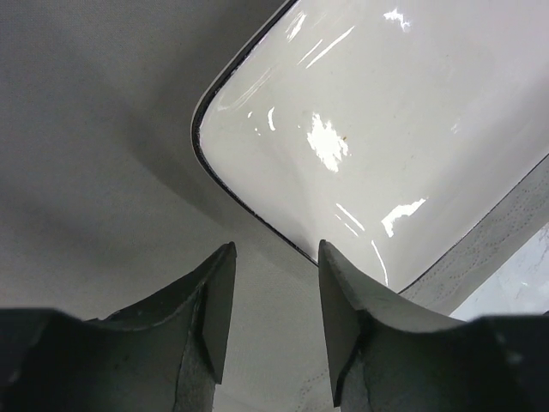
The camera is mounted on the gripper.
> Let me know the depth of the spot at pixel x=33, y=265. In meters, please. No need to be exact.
I'd say 0.14 meters.
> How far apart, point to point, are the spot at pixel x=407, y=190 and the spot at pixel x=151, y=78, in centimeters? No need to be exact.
~14 centimeters
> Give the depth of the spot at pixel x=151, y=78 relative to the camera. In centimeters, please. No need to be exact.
Around 12 centimeters.
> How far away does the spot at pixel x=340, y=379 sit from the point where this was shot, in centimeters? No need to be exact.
I'd say 9 centimeters.
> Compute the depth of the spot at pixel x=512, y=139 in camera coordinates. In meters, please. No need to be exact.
Somewhere near 0.19 meters.
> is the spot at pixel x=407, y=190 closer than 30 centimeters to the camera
Yes.
